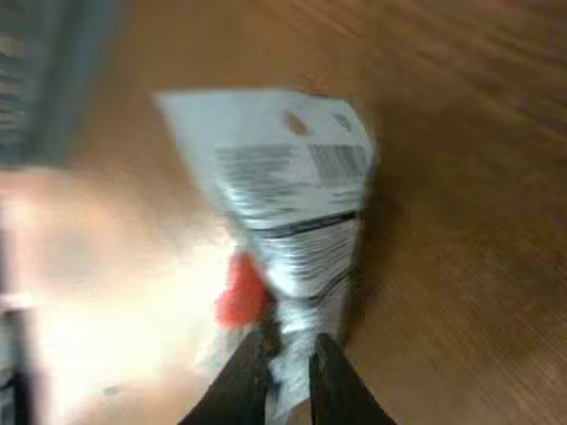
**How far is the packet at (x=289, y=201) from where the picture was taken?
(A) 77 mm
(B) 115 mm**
(B)

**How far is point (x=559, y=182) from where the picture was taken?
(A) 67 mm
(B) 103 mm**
(B)

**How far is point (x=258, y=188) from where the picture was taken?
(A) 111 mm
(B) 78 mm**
(A)

